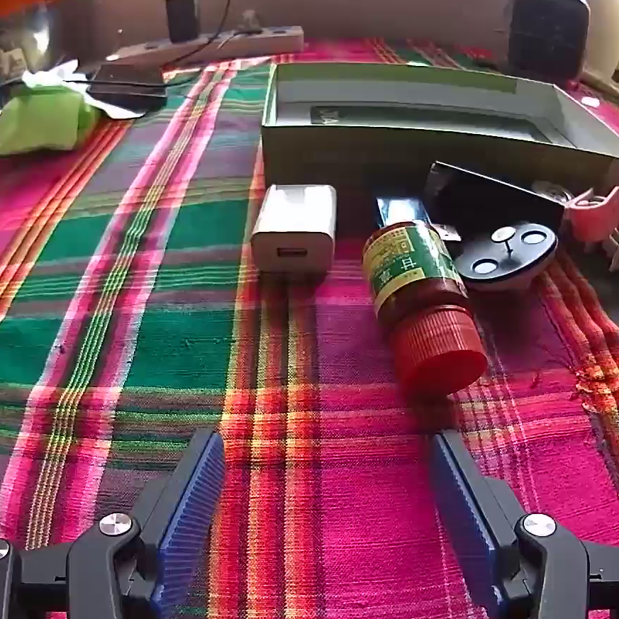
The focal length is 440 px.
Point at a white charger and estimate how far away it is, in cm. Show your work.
Location: (296, 228)
Edge pixels: (252, 231), (335, 231)
Apparent size = 335 - 252 = 83 px
Real size ≈ 3.2 cm
Depth = focal length · real size / apparent size = 440 · 3.2 / 83 = 17.0 cm
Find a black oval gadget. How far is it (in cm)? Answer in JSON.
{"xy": [505, 257], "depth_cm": 16.3}
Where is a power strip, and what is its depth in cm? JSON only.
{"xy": [214, 44], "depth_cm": 44.5}
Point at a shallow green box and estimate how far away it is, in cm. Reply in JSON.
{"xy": [441, 143], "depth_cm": 20.4}
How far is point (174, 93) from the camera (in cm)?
35.4
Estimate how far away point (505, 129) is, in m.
0.297
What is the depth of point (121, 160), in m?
0.259
